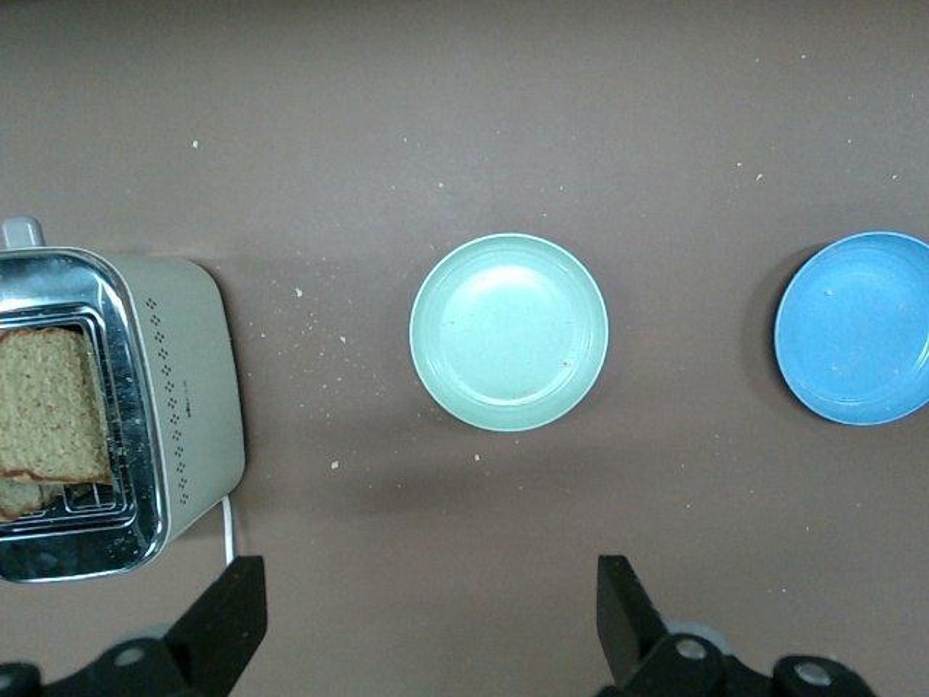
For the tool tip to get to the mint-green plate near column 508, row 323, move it 5.0 centimeters to the right, 5.8 centimeters up and 42.1 centimeters forward.
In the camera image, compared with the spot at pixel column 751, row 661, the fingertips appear higher.
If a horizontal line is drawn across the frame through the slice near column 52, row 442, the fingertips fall below it.
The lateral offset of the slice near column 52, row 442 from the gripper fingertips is 28.0 centimeters to the left.
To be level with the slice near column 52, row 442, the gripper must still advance 22.2 centimeters.
